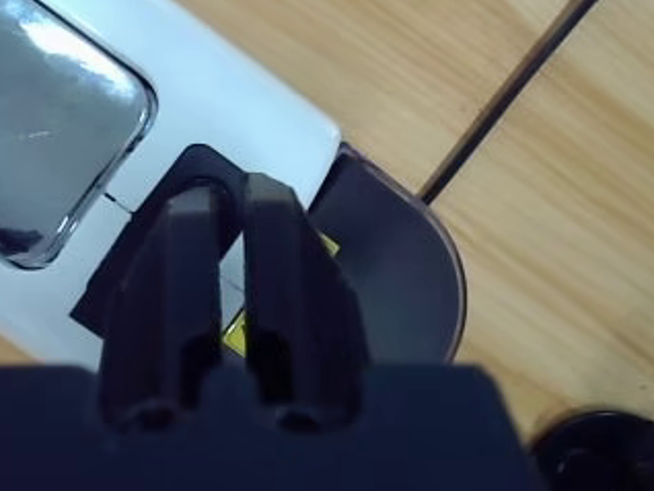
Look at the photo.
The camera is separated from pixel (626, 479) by 40 centimetres.
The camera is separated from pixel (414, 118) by 37 centimetres.
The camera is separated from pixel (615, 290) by 40 centimetres.
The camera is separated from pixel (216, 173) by 13 centimetres.
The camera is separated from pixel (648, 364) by 41 centimetres.
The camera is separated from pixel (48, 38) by 12 centimetres.
